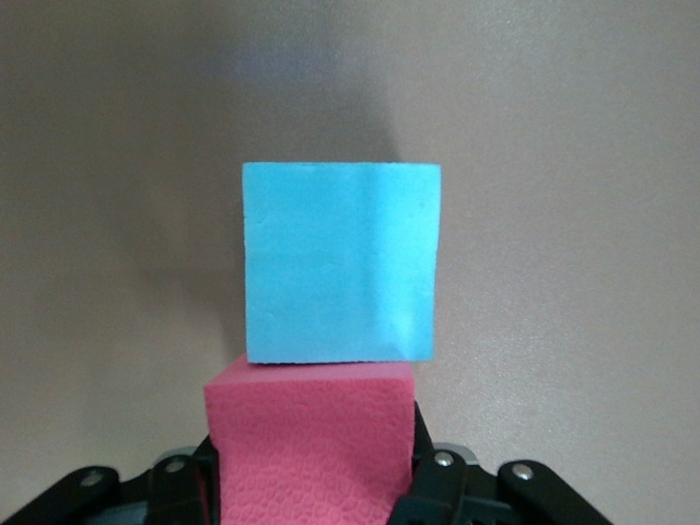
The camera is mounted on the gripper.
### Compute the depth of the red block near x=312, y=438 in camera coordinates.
118 mm.

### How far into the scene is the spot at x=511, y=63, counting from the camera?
175 mm.

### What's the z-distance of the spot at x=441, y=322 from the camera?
189 mm.

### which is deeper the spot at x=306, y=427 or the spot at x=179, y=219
The spot at x=179, y=219.

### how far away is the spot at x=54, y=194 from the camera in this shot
196 mm.

